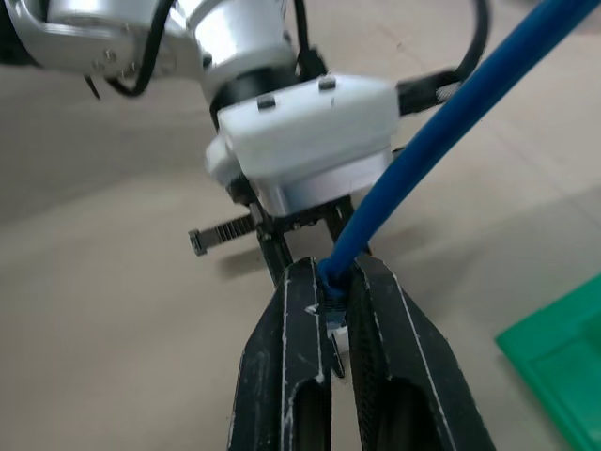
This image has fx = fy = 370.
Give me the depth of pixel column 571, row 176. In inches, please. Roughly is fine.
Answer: Depth: 9in.
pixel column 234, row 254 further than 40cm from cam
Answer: no
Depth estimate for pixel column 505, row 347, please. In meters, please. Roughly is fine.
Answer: Roughly 0.15m.
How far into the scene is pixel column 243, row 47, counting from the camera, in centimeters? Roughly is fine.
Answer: It's 16cm away.
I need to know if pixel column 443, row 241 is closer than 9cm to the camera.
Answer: no
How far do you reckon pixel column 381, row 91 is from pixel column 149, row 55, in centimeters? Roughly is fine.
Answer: roughly 12cm
